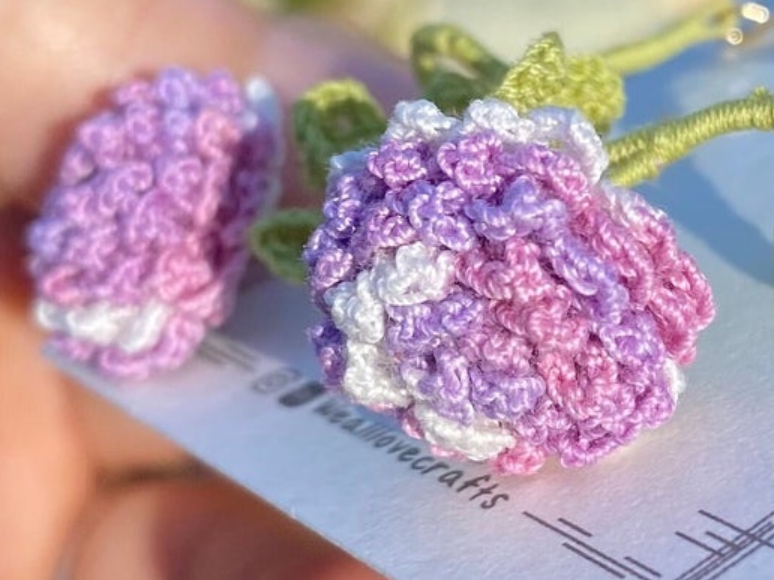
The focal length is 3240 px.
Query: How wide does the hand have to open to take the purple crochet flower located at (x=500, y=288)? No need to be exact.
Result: 21 mm.
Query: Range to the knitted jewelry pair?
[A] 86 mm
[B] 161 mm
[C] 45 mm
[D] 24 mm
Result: [B] 161 mm
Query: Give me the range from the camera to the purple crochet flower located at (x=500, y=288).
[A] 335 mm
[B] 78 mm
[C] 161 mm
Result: [C] 161 mm
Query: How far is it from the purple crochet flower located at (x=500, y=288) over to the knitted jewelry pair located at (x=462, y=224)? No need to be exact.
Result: 4 mm.
